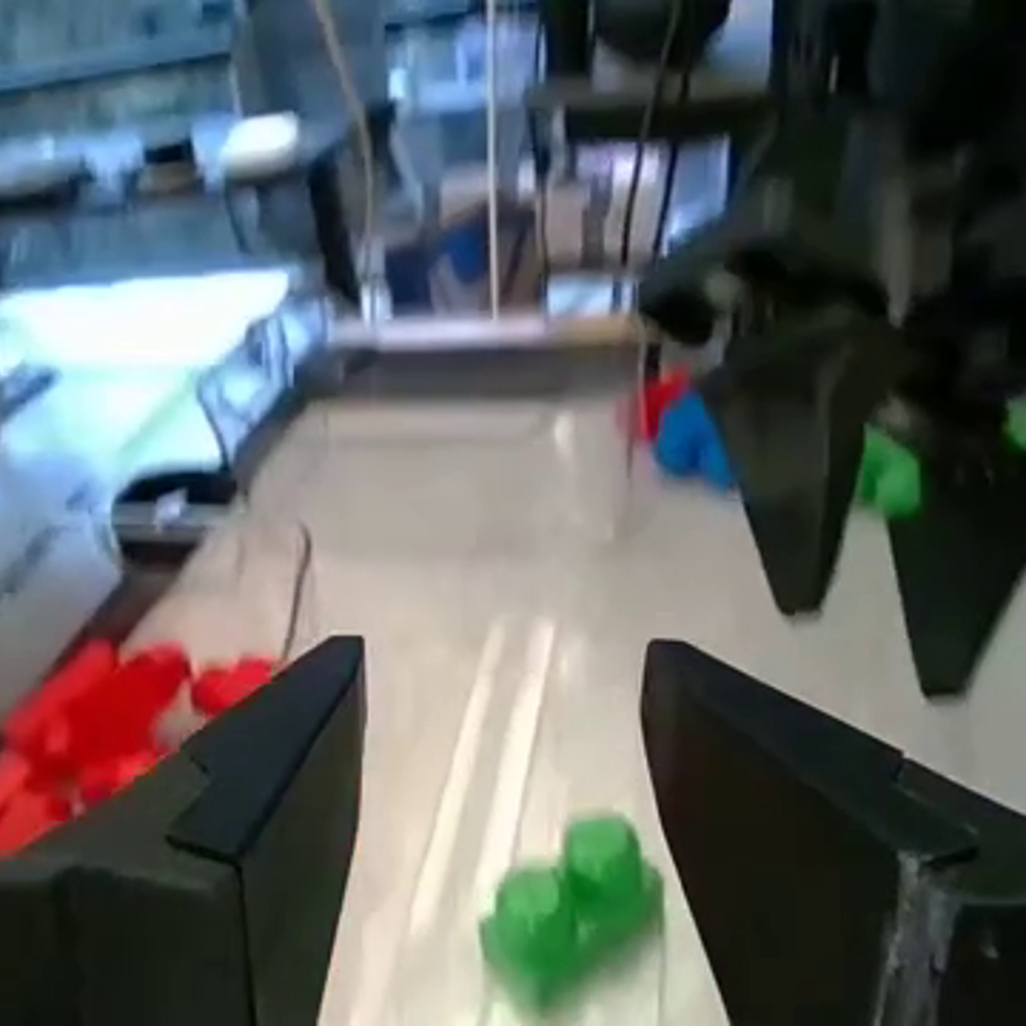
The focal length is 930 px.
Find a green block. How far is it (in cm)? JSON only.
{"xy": [579, 899], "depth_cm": 31.6}
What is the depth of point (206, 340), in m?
3.272
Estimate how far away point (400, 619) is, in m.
0.505
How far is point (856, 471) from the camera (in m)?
0.237
